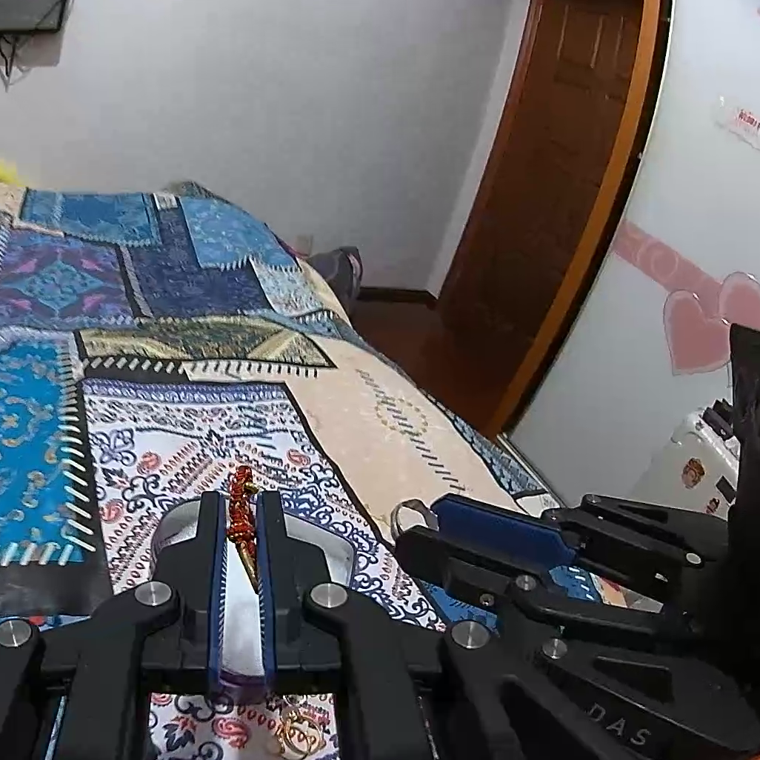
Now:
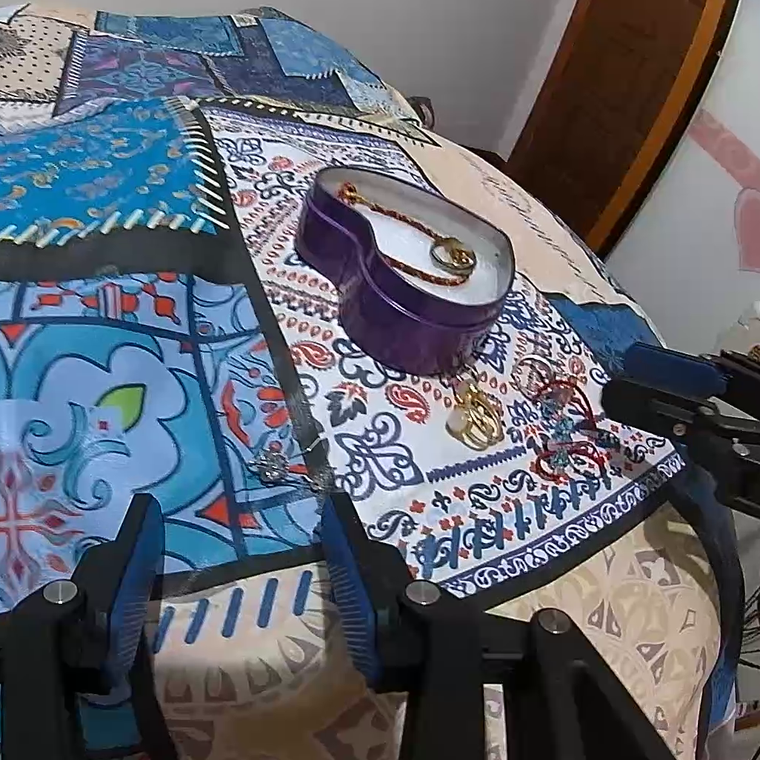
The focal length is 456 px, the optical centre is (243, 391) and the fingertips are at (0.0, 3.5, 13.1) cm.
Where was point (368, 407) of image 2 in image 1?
[196, 738]
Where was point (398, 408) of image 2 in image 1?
[222, 738]
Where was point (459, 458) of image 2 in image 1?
out of view
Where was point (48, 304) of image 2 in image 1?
out of view
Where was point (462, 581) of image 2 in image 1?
out of view
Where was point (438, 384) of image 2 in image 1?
[264, 709]
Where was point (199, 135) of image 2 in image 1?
[75, 432]
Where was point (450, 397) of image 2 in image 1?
[274, 719]
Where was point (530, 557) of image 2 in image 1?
out of view
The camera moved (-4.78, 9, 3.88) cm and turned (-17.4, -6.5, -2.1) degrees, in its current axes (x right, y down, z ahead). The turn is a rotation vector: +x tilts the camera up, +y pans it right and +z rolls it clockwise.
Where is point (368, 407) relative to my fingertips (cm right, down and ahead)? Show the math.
In image 1: (196, 738)
Lens distortion: too large to triangulate
Depth ≈ 15.4 cm
Right of the camera = (x - centre x) * depth / focal length = (368 - 243) * 15.4 / 456 = 4.2 cm
Down from the camera = (y - centre y) * depth / focal length = (407 - 391) * 15.4 / 456 = 0.5 cm
Offset = (right, down, depth) - fingertips = (4.2, 0.5, 15.4) - (0.0, 3.5, 13.1) = (4.2, -3.0, 2.3) cm
Is that point where the fingertips would close? no
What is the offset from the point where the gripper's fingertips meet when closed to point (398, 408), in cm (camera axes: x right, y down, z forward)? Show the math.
In image 1: (222, 738)
Lens distortion: too large to triangulate
Depth ≈ 15.3 cm
Right of the camera ≈ 5.4 cm
Down from the camera ≈ 0.6 cm
Offset = (right, down, depth) - fingertips = (5.4, 0.6, 15.3) - (0.0, 3.5, 13.1) = (5.4, -2.9, 2.2) cm
Is that point where the fingertips would close? no
